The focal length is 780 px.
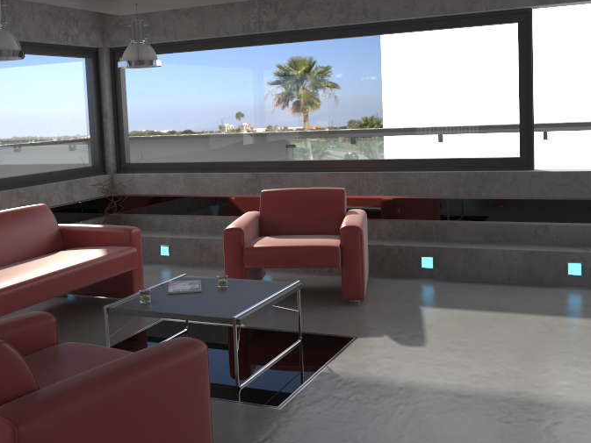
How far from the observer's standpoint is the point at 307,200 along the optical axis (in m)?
7.27

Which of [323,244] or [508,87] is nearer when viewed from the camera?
[323,244]

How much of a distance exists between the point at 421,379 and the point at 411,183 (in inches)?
130

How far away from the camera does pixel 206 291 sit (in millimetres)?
5327

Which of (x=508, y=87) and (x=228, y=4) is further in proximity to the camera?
(x=228, y=4)

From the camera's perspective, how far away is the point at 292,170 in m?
8.34

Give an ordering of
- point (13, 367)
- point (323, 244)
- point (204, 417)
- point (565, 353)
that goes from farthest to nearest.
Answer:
point (323, 244) → point (565, 353) → point (204, 417) → point (13, 367)

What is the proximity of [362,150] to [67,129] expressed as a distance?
329cm

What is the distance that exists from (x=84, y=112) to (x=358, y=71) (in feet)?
10.6

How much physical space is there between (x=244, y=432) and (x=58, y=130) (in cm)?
539

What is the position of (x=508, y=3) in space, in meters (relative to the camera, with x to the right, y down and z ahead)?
(1.93, -2.00, 7.17)

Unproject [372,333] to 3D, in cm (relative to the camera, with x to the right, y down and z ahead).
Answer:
(55, 80, 571)

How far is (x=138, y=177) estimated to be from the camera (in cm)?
896

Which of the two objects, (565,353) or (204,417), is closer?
(204,417)

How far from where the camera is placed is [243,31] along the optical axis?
8.19m

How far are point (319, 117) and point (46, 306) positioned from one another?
11.1ft

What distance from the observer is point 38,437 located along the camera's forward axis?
2.60 m

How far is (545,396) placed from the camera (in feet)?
14.6

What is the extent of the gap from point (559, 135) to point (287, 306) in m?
4.70

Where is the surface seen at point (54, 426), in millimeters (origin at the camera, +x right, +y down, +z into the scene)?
(-826, 702, 2650)

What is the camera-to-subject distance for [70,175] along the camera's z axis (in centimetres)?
854

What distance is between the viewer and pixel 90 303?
6837 mm

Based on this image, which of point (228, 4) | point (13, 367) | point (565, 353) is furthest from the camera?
point (228, 4)
